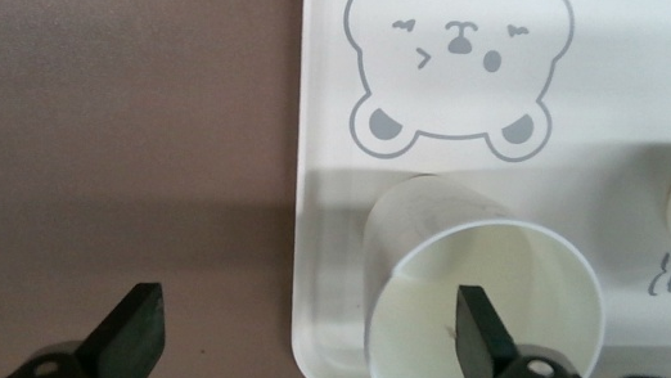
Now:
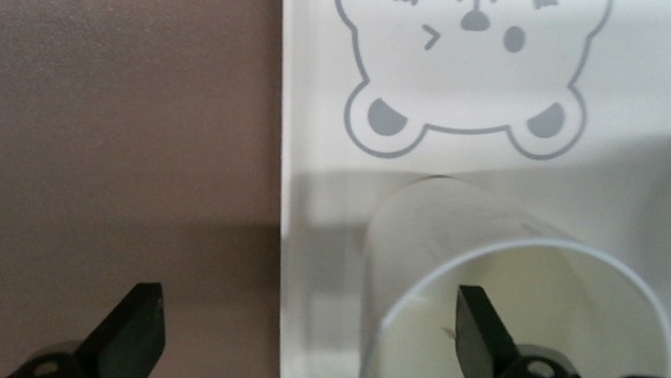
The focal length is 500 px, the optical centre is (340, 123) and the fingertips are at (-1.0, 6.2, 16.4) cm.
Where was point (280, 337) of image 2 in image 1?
[292, 309]
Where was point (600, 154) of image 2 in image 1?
[563, 158]
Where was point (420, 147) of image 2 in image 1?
[413, 149]
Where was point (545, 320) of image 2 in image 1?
[512, 293]
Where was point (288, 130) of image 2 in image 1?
[303, 133]
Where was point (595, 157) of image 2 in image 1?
[559, 160]
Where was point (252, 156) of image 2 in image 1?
[272, 154]
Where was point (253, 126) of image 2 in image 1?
[273, 129]
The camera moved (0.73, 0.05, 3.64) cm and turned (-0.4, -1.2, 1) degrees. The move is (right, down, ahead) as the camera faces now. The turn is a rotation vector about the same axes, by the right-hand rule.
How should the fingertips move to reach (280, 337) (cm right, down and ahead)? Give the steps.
Same point in image 1: (292, 309)
Lens distortion: small
Without the rotation = (292, 309) rotated by (0.4, 1.2, -1) degrees = (306, 305)
Disparity in y = 305 − 337 = -32 px
Pixels from centre = 305 − 123 = 182 px
Depth = (focal length × move down − pixels from centre × move ahead) ÷ disparity = (500 × 0.05 − 182 × 3.64) ÷ (-32) = (25 − 662.48) ÷ (-32) = -637.48 ÷ (-32) = 19.9 cm
Right of the camera = (x − centre x) × depth ÷ focal length = (280 − 340) × 19.9 ÷ 500 = -2.4 cm
Down from the camera = (y − centre y) × depth ÷ focal length = (337 − 123) × 19.9 ÷ 500 = 8.5 cm
From the fingertips = (right, down, depth) − fingertips = (-2.4, 8.5, 19.9) − (-1.0, 6.2, 16.4) = (-1.4, 2.3, 3.5) cm
Between the fingers? no
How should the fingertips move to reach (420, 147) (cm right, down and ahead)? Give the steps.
Same point in image 1: (413, 149)
Lens distortion: small
Without the rotation = (413, 149) rotated by (0.4, 1.2, -1) degrees = (424, 144)
Disparity in x = 424 − 420 = 4 px, too small to triangulate
Depth ≈ 19.0 cm
Right of the camera = (x − centre x) × depth ÷ focal length = (420 − 340) × 19.0 ÷ 500 = 3.0 cm
Down from the camera = (y − centre y) × depth ÷ focal length = (147 − 123) × 19.0 ÷ 500 = 0.9 cm
From the fingertips = (right, down, depth) − fingertips = (3.0, 0.9, 19.0) − (-1.0, 6.2, 16.4) = (4.0, -5.3, 2.6) cm
Between the fingers? no
